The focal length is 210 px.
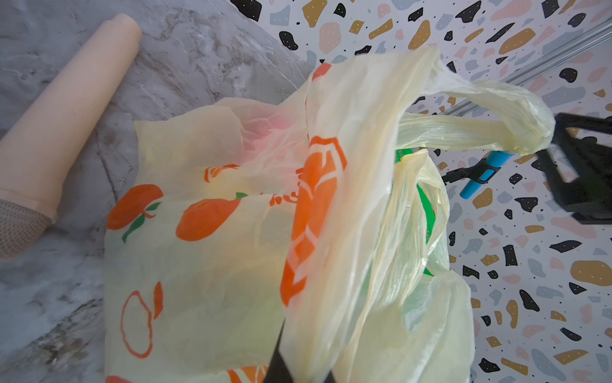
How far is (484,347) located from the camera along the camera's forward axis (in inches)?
24.03

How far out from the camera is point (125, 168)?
20.9 cm

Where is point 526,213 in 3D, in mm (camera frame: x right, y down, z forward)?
(611, 27, 584)

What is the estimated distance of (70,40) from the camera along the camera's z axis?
0.21 metres

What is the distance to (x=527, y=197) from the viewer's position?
584 mm

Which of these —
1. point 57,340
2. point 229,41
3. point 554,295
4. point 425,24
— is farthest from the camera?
point 554,295

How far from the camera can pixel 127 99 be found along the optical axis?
226mm

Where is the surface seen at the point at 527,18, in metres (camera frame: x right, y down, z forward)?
(0.490, -0.375, 0.470)

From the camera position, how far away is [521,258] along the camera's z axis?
580mm

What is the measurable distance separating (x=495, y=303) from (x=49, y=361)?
871mm

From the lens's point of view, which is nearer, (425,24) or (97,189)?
(97,189)

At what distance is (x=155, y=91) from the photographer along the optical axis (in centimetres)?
24.7

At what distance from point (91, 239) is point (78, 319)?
2.27 inches

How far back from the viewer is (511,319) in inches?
22.79

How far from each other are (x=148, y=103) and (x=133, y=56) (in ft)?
0.14

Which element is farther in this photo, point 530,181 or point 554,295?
point 530,181

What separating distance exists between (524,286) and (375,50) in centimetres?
68.7
